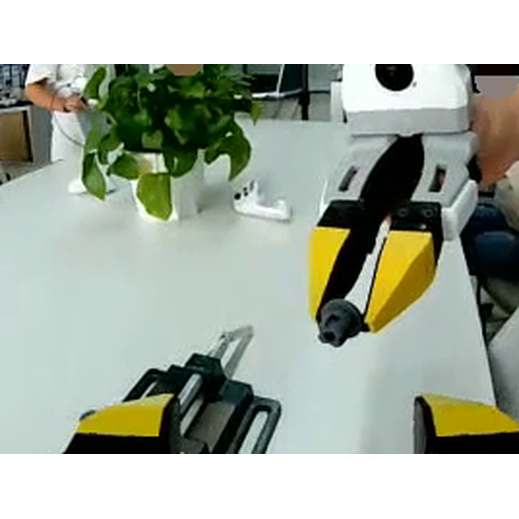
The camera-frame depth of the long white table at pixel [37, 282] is 55 centimetres.
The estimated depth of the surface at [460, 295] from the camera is 50 centimetres.
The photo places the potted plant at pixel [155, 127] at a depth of 65 centimetres.
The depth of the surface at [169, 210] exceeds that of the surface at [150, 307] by 20 centimetres.
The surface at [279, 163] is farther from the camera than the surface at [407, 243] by 95 centimetres.
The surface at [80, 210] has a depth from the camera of 82 centimetres.
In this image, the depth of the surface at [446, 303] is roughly 48 centimetres.
